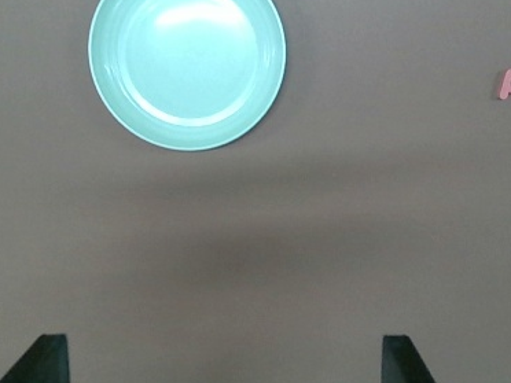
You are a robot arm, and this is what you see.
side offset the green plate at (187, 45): Left by 6.5 centimetres.
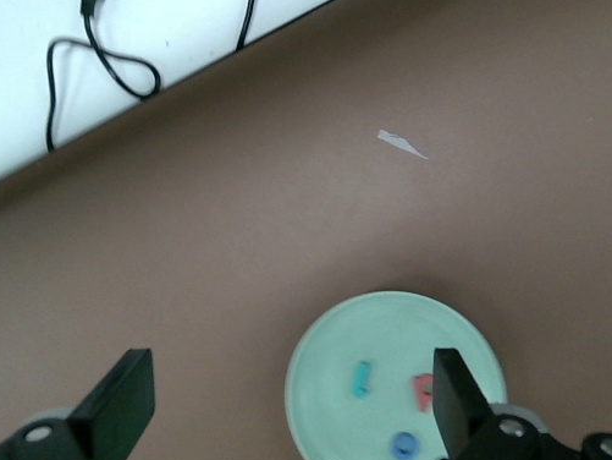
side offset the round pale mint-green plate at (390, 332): Right by 7.2 centimetres.
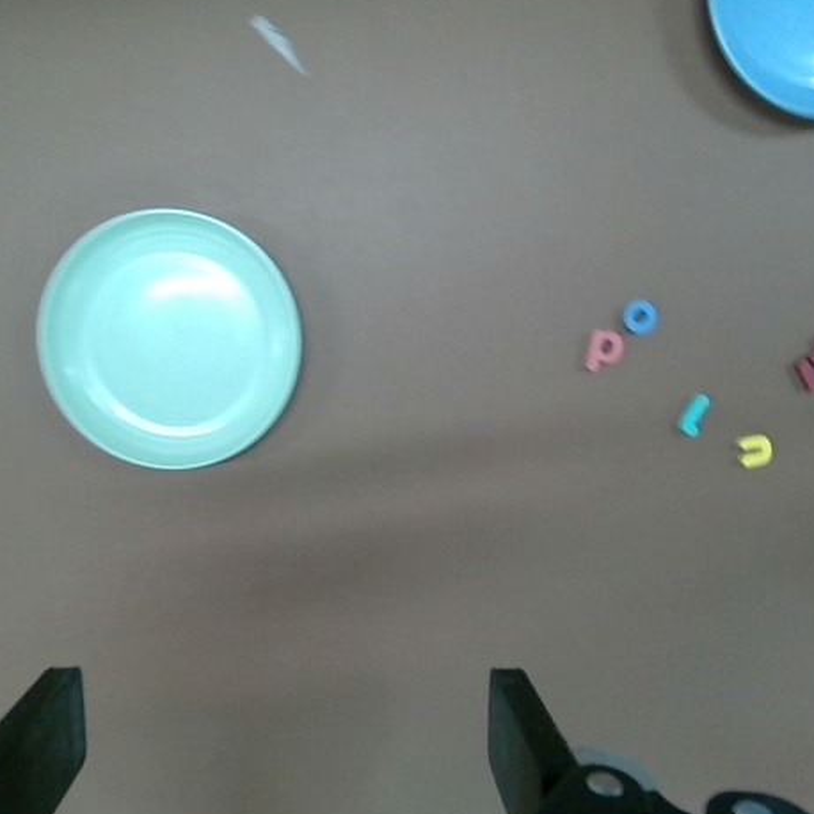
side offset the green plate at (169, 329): Left by 11.7 centimetres.
